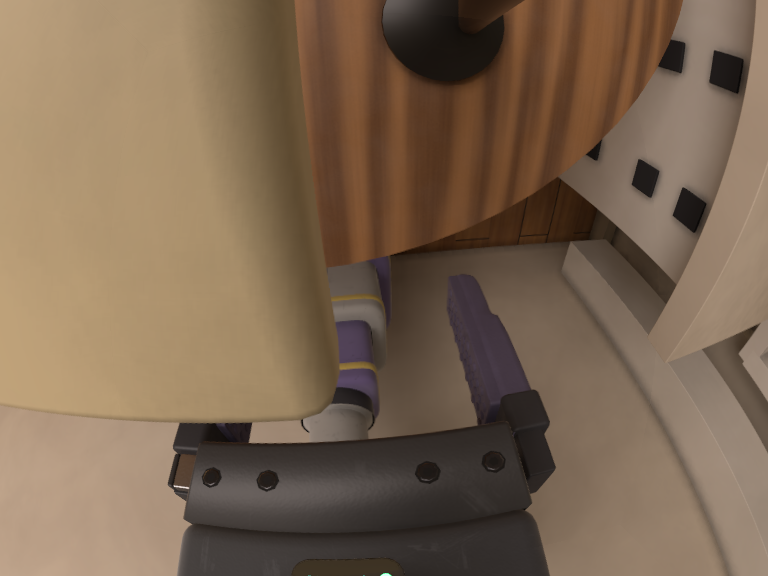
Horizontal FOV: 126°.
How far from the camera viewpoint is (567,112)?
30.8cm

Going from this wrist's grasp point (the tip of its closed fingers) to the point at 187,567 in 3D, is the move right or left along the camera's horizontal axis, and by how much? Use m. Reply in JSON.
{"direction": "left", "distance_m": 0.026}

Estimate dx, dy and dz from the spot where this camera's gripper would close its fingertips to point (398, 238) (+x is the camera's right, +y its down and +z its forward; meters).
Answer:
(0.027, -0.061, 0.259)

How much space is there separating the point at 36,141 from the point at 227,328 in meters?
0.024

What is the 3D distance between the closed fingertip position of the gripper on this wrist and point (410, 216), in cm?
26.0

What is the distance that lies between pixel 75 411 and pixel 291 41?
2.32 inches

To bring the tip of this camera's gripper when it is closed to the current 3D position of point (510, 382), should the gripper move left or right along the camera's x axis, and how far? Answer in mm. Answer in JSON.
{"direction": "right", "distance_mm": 44}

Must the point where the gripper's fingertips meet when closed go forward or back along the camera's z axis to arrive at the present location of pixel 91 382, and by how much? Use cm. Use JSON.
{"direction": "back", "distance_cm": 9.7}

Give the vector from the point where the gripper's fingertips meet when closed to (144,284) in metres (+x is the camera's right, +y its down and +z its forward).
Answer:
(-0.010, -0.006, -0.104)

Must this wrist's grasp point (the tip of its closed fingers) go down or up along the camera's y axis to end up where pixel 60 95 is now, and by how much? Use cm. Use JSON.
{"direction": "up", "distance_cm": 1.9}

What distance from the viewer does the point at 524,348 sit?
0.954 meters

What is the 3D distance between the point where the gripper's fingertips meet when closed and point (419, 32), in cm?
24.7

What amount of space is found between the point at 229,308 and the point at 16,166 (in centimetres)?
2.4

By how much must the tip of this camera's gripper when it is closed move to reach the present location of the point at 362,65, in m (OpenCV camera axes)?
(-0.008, -0.202, 0.136)

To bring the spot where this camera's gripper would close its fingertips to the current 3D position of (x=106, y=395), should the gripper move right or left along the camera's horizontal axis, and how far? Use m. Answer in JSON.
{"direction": "left", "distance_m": 0.027}

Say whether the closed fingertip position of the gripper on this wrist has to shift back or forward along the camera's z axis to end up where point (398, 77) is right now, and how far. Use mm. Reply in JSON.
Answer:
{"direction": "forward", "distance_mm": 147}

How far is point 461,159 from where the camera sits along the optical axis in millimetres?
336

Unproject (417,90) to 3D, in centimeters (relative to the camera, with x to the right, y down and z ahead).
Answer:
(3.1, -18.2, 28.7)

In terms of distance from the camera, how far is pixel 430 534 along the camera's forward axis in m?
0.050

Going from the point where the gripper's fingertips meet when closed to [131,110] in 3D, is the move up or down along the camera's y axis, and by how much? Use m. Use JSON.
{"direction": "up", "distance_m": 0.017}
